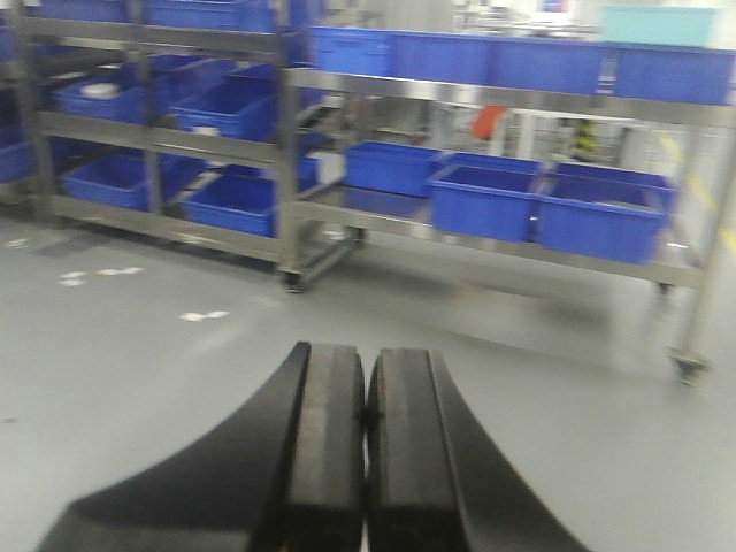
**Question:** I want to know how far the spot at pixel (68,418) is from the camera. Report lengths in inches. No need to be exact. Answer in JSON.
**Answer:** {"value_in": 62}

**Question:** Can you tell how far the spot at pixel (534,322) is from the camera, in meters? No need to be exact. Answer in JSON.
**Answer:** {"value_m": 2.24}

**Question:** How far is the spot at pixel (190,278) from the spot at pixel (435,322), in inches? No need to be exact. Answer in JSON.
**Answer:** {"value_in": 41}

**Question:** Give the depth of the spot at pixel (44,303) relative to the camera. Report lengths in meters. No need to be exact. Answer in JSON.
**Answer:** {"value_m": 2.16}

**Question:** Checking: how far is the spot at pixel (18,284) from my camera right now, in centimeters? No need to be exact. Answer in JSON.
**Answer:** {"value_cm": 228}

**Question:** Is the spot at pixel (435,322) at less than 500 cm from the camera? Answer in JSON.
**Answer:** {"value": true}

